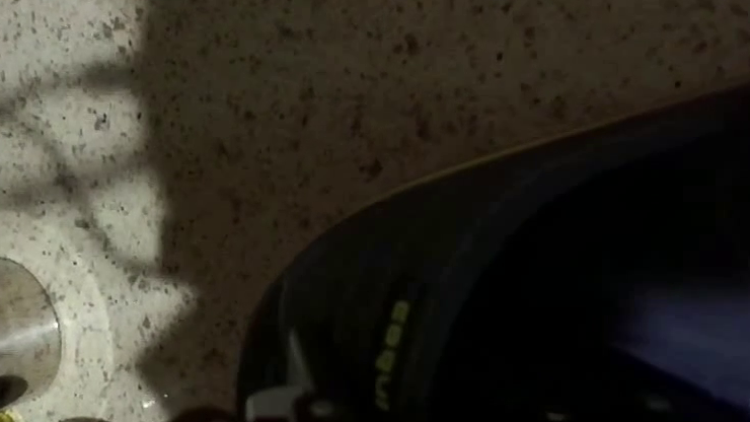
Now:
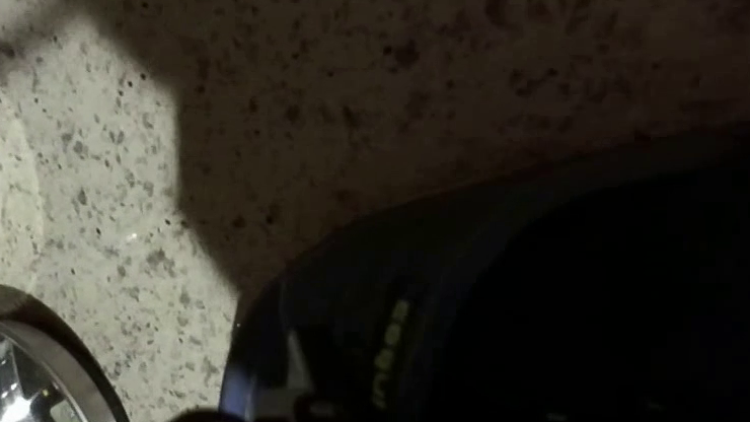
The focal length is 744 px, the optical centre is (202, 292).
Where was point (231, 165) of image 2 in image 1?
[263, 270]
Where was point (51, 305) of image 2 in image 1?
out of view
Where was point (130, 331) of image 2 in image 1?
out of view
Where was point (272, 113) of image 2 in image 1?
[288, 226]
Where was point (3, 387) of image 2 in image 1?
out of view
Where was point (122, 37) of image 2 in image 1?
[174, 197]
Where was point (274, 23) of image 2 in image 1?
[282, 168]
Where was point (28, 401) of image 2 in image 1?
out of view
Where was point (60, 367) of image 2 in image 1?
out of view
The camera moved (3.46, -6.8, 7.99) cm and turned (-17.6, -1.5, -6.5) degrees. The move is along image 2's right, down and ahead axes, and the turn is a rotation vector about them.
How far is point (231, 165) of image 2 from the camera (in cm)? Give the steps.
In image 1: (263, 270)
Lens distortion: small
Corrected for the turn = (263, 270) rotated by (17.6, 1.5, 6.5) degrees = (303, 41)
Shift in y = 41 - 165 = -124 px
Pixels from centre = 41 - 292 = -251 px
Depth = (focal length · move down - pixels from centre · move ahead) / shift = (744 · (-6.8) - (-251) · 7.99) / (-124) = (-5059.2 - (-2005.49)) / (-124) = -3053.71 / (-124) = 24.6 cm
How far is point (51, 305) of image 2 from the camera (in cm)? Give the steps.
In image 1: out of view, so can't triangulate
Depth ≈ 34.1 cm
